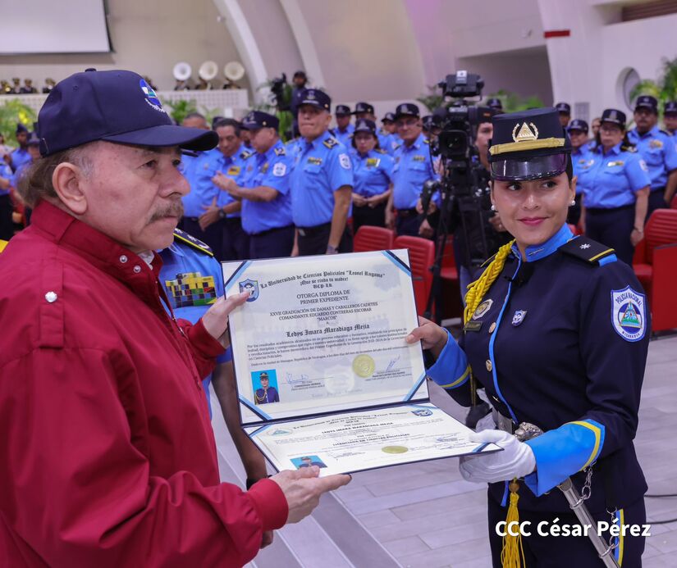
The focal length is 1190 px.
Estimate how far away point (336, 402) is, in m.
2.202
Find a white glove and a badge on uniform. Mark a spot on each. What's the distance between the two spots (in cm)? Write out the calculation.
White glove: at (497, 460), depth ~ 198.8 cm
Badge on uniform: at (628, 314), depth ~ 204.5 cm
Offset across the image ~ 33.6 cm
Depth offset = 204.5 - 198.8 = 5.7 cm
Total distance = sqrt(offset across the image**2 + depth offset**2) = sqrt(33.6**2 + 5.7**2) = 34.1 cm
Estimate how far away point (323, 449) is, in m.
1.985
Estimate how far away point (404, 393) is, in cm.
224.6
